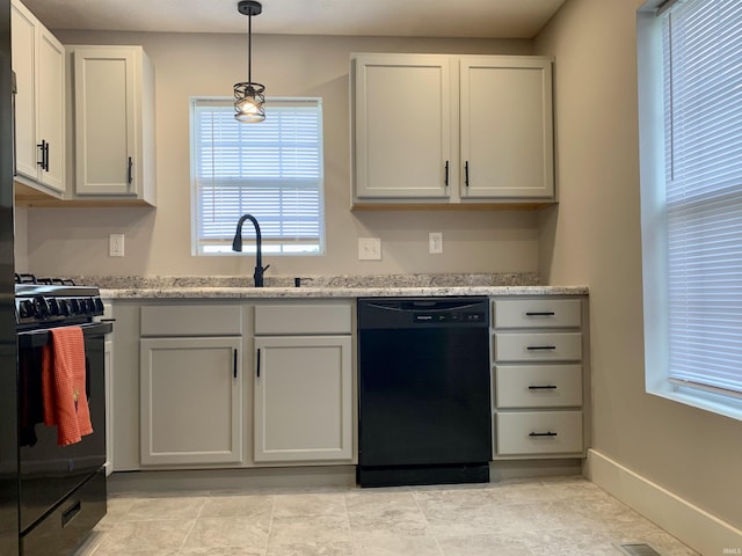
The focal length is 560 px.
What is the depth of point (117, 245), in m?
3.031
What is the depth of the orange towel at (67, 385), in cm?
162.2
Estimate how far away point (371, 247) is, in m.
3.137
